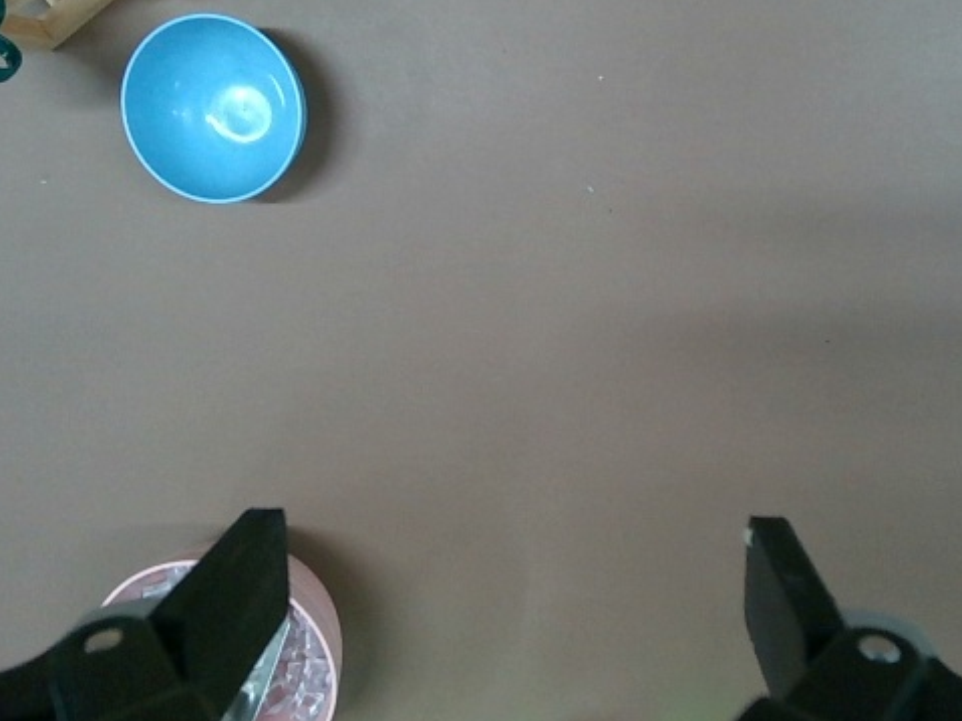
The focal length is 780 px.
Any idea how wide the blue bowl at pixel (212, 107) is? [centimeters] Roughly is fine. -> 13 centimeters
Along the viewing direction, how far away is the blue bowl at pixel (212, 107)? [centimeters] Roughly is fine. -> 60 centimeters
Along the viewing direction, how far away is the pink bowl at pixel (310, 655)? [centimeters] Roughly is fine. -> 64 centimeters
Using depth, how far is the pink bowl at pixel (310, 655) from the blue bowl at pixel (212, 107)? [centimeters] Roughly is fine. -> 45 centimeters
